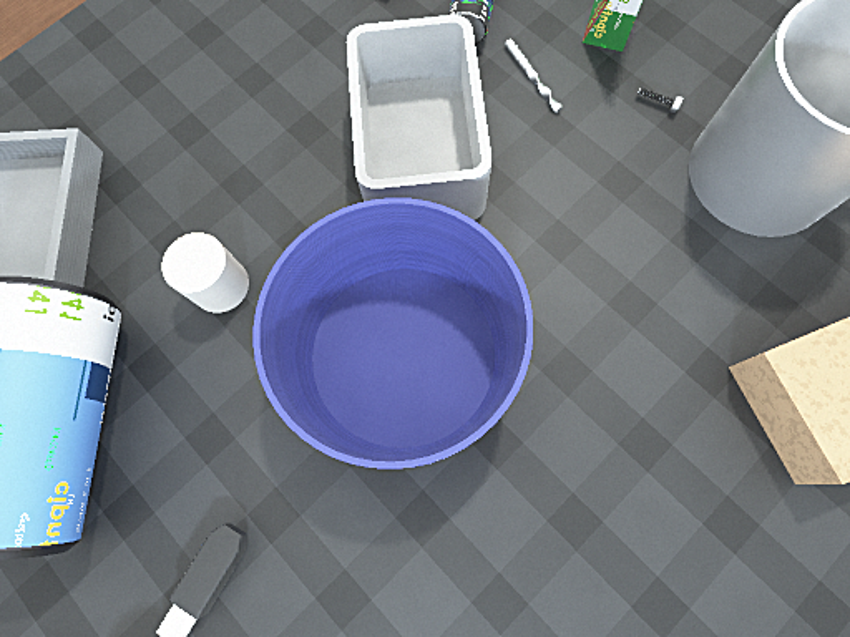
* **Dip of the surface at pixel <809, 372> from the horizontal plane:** 0 deg
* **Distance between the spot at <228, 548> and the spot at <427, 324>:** 0.148 m
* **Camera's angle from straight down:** 17 deg
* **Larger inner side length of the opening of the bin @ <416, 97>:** 0.092 m
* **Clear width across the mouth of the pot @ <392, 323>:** 0.117 m
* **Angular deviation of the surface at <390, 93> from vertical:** 90 deg
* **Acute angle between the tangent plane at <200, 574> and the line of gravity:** 90 deg
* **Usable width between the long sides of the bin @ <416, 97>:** 0.059 m
